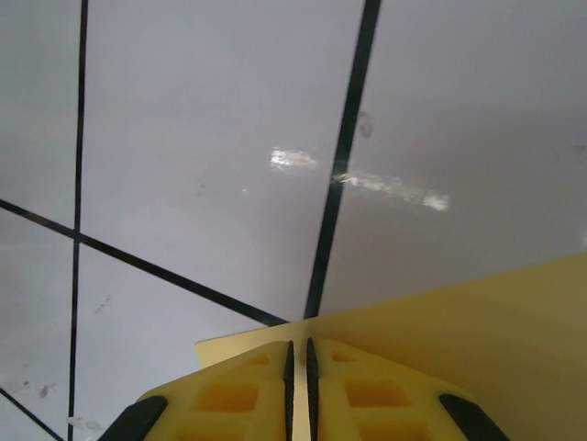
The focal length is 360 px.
Pointing the fingers straight at the paper at x=477, y=322 calls for a shift of 38 millimetres to the right and 19 millimetres up.
The image puts the paper at x=477, y=322 at a depth of 78 millimetres.
